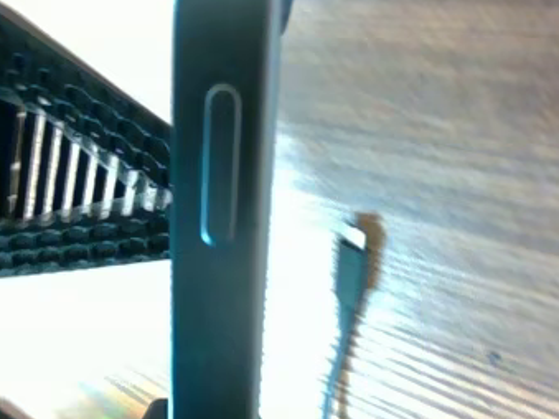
- shallower of the spot at [78, 134] and the spot at [408, 416]: the spot at [78, 134]
- farther from camera (the spot at [505, 307] vs the spot at [383, 338]): the spot at [383, 338]
- the spot at [444, 345] depth: 18.8 centimeters
- the spot at [357, 162] camera depth: 18.1 centimeters
